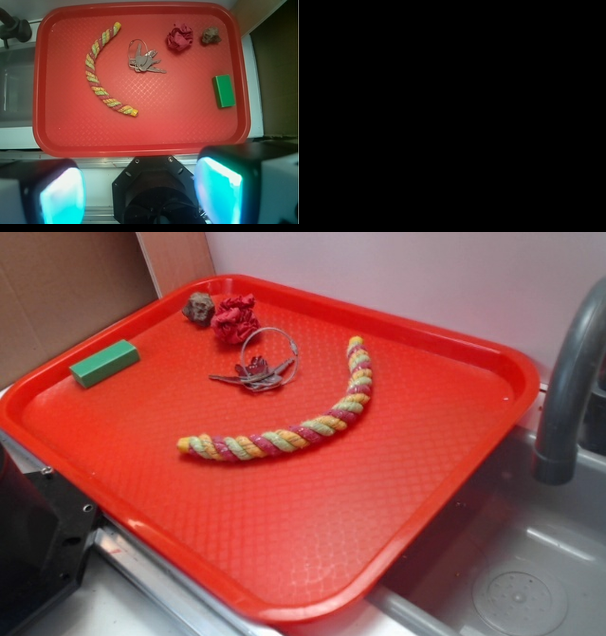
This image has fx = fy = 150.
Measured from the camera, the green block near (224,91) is 288 mm away.
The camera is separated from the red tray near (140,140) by 291 mm.
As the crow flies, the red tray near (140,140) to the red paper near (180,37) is 201 mm.
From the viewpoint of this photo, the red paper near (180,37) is 272 mm away.
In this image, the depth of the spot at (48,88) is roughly 293 mm.
